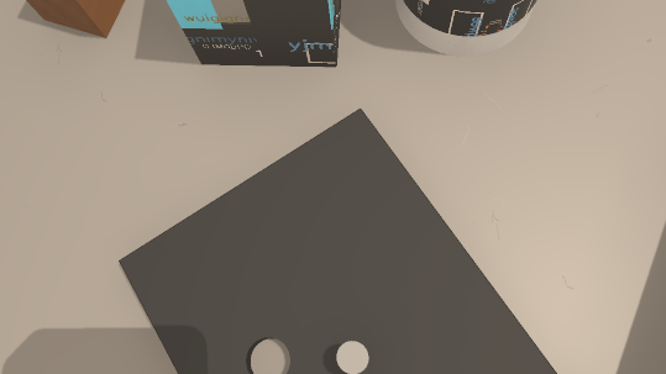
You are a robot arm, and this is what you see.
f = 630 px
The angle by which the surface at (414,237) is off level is 0°.
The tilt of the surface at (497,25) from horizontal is 90°.
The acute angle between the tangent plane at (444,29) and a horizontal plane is 89°.
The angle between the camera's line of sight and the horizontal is 73°.
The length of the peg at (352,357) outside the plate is 1.5 cm.
